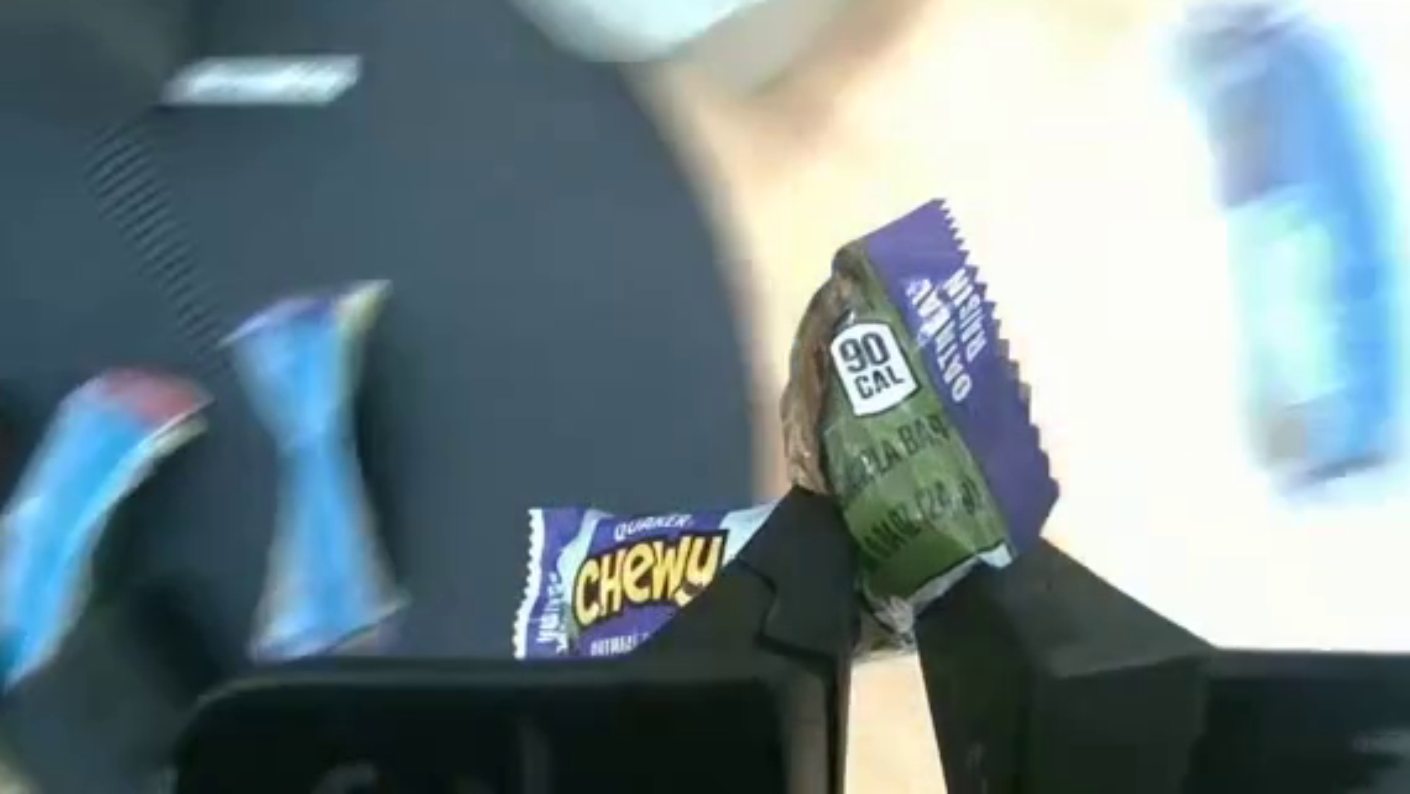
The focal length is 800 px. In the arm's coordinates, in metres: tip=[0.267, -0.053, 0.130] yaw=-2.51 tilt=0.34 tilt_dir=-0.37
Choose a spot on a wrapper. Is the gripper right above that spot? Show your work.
Wrapper: at (129, 419)
Where the gripper would land: (914, 379)
Offset right in the picture ~ -0.272 m
Offset up in the picture ~ -0.018 m
Picture right, in the arm's axes = (cos(yaw), sin(yaw)) = (cos(-2.51), sin(-2.51)) = (-0.807, -0.590)
Picture up, in the arm's axes = (-sin(yaw), cos(yaw)) = (0.590, -0.807)
Move = offset right * picture right + offset up * picture up = -0.272 * (-0.807, -0.590) + (-0.018) * (0.590, -0.807) = (0.209, 0.175) m
New position = tip + move = (0.267, -0.053) + (0.209, 0.175) = (0.476, 0.122) m
Distance to move = sqrt(0.209**2 + 0.175**2) = 0.273 m
Lined up (within 0.02 m)? 0.273 >= 0.02, so no
